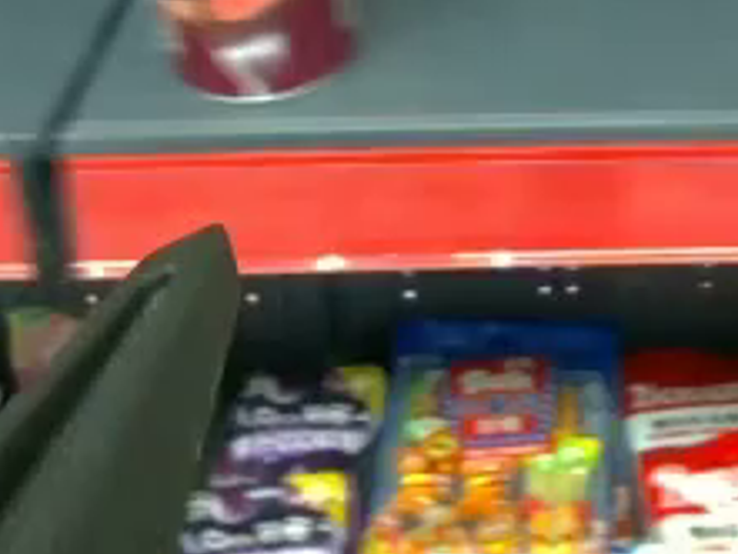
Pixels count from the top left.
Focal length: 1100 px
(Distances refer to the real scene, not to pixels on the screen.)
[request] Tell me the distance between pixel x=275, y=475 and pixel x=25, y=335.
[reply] 23.8 cm
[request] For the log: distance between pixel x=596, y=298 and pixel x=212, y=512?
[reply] 31.7 cm
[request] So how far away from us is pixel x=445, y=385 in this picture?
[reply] 78.4 cm
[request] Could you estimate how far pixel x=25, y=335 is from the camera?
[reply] 88.1 cm
